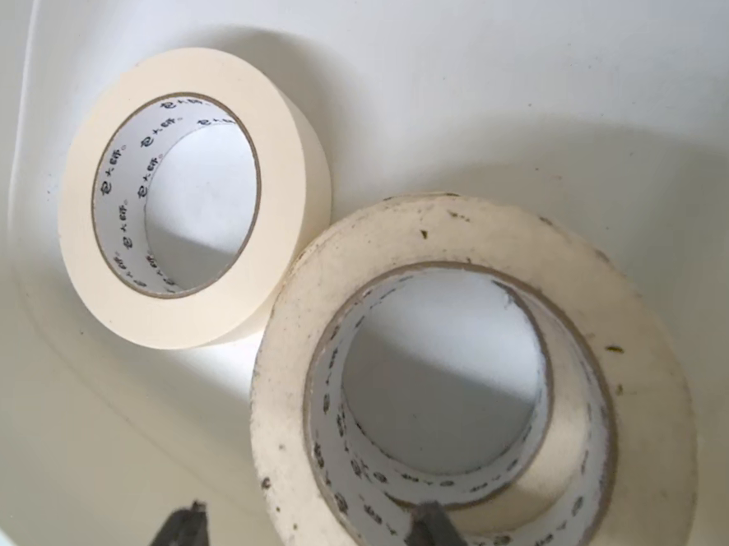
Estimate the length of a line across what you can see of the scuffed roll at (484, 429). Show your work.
Physical span ≈ 11.2 cm
Endpoints: (251, 407), (695, 449)
Span in the image = sqrt((695 - 251)^2 + (449 - 407)^2) = 446 px
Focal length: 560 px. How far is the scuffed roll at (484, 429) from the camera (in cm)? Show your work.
Depth = focal length * physical span / span in the image = 560 * 11.2 / 446 = 14.1 cm
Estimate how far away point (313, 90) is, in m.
0.252
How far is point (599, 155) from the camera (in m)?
0.211
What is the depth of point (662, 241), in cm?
20.0
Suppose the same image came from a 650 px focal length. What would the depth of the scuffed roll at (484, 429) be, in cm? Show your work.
Depth = focal length * physical span / span in the image = 650 * 11.2 / 446 = 16.3 cm
